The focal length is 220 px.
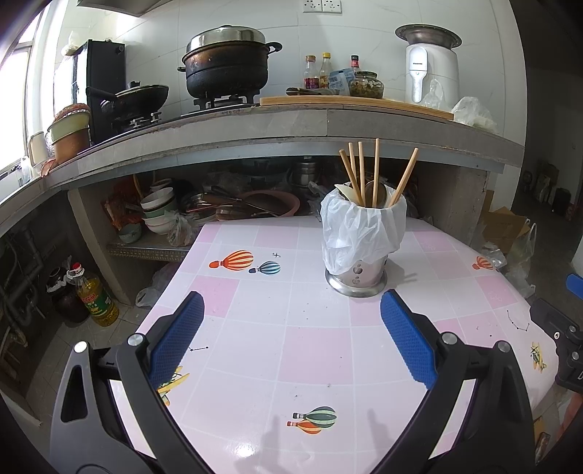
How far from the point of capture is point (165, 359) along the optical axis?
66 mm

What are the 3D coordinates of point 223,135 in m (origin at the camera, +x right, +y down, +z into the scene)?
(-0.145, -0.201, 0.422)

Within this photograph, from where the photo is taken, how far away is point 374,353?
0.268m

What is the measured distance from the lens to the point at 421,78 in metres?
0.529

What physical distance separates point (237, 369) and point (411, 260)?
0.398 m

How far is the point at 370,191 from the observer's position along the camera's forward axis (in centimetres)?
34.1

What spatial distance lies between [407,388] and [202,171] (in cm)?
114.6

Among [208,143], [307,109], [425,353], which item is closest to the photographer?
[425,353]

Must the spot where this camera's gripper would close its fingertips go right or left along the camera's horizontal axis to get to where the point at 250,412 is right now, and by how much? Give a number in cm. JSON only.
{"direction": "left", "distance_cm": 5.1}

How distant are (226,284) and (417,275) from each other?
1.231 ft

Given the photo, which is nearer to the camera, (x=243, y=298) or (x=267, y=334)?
(x=267, y=334)

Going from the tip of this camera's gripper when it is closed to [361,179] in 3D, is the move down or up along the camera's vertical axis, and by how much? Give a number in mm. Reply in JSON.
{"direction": "up", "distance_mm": 118}

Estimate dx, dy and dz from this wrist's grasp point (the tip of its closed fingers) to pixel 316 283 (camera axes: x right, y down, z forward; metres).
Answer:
(0.042, 0.059, 0.271)

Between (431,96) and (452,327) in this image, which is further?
(431,96)

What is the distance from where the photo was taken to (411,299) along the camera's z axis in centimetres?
34.6

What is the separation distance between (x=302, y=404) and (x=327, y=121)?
46.6 cm

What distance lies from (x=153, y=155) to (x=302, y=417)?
592mm

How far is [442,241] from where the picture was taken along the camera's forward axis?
48.8cm

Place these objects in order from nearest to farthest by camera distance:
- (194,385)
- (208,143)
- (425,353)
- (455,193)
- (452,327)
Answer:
(425,353), (194,385), (452,327), (208,143), (455,193)

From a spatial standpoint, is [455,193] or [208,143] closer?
[208,143]

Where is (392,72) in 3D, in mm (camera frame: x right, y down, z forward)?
(440, -704, 735)

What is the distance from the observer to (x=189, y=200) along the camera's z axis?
76.5 cm

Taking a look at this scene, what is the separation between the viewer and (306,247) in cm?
49.4

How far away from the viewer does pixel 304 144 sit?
1.498 feet

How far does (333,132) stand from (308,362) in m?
0.403

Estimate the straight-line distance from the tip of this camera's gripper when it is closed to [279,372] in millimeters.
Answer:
195

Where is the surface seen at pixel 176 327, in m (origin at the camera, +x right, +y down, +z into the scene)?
(-0.049, 0.041, 0.079)
